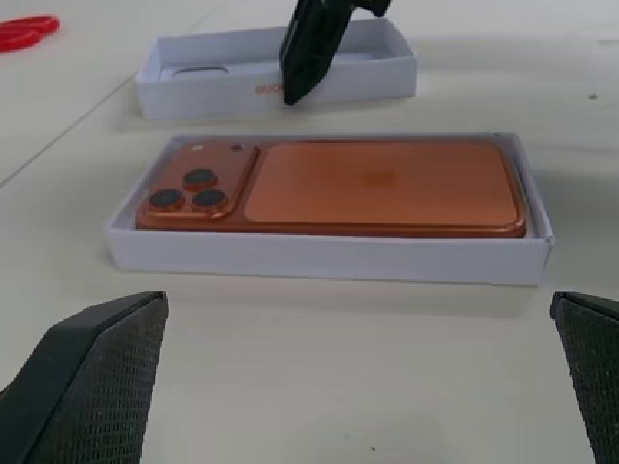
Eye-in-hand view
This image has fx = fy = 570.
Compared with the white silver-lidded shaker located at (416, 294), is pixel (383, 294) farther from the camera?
No white silver-lidded shaker in this image.
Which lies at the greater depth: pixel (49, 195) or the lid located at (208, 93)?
The lid located at (208, 93).
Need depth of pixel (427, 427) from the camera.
165 mm.
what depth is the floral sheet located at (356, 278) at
No floral sheet in view.
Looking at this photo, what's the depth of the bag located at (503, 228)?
No bag in view.
